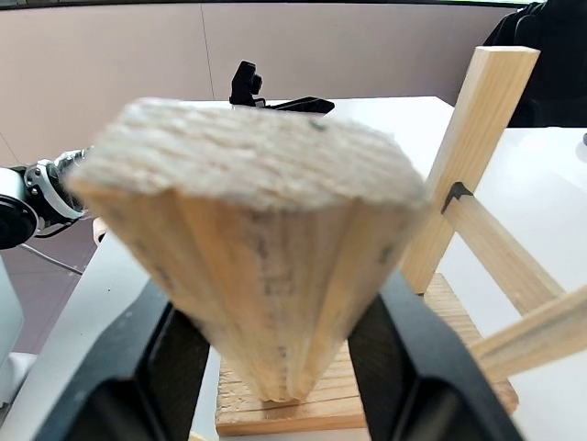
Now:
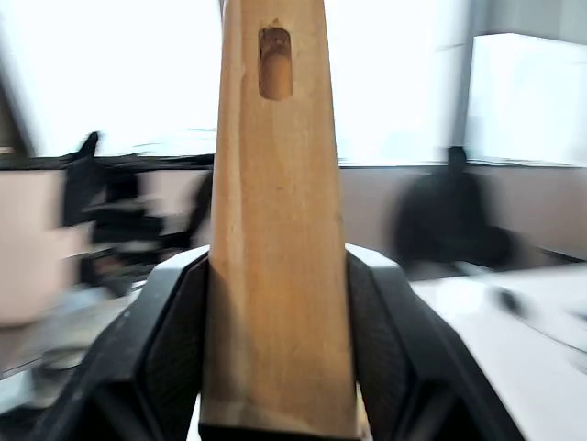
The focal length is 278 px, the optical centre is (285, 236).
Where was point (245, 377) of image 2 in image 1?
moved
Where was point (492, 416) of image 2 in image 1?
on the gripper
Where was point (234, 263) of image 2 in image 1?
moved
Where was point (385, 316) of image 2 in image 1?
on the gripper
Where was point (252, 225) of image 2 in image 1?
moved
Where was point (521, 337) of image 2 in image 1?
out of view
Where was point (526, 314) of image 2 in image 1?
out of view
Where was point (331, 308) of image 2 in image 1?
moved
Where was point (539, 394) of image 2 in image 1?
out of view
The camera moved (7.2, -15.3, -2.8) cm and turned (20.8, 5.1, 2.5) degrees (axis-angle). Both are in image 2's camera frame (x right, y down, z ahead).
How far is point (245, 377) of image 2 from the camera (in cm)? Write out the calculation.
In image 1: it moved, so can't triangulate
Estimated depth ~ 7.2 cm
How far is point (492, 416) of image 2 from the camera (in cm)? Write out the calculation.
In image 1: it moves with the camera, so can't triangulate
Estimated depth ~ 4.5 cm
